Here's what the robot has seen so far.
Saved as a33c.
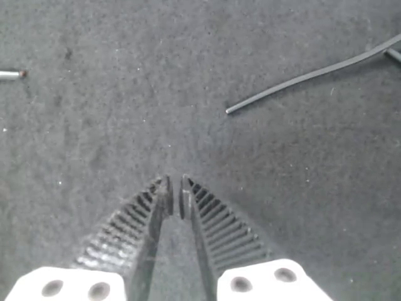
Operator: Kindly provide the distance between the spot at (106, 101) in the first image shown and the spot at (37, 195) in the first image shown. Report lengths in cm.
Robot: 6.6 centimeters
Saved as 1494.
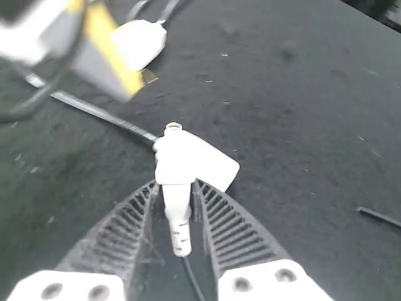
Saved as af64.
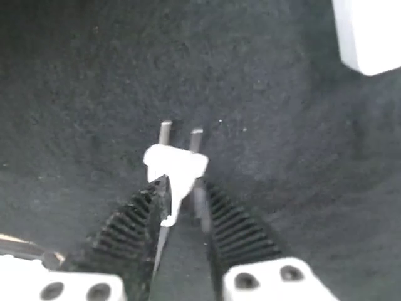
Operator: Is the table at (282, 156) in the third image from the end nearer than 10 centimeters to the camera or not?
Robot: no
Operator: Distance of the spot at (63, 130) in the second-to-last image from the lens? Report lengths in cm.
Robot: 19.7 centimeters
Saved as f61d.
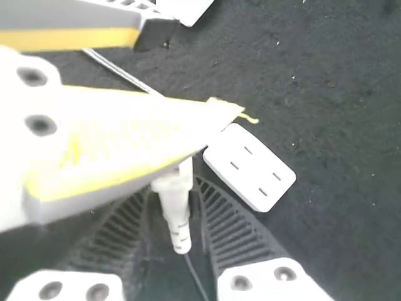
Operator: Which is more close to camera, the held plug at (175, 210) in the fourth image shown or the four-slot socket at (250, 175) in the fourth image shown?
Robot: the held plug
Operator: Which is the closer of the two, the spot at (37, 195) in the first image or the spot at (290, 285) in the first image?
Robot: the spot at (290, 285) in the first image
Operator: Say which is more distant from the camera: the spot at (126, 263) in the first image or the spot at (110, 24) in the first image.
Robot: the spot at (110, 24) in the first image
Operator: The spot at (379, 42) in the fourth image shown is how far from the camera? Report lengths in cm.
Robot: 20.2 centimeters
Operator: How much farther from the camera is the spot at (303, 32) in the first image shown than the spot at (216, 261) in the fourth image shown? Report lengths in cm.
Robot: 5.4 centimeters
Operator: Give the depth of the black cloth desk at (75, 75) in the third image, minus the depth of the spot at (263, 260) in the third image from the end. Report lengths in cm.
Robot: 2.7 centimeters
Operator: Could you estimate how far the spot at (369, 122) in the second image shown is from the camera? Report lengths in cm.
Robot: 25.3 centimeters
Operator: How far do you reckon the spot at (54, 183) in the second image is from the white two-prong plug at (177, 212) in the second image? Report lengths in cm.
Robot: 10.0 centimeters
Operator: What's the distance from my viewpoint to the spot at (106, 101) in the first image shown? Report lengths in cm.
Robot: 15.5 centimeters
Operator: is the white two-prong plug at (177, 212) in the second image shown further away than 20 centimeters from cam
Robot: no
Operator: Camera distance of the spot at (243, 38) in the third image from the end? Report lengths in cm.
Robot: 28.2 centimeters
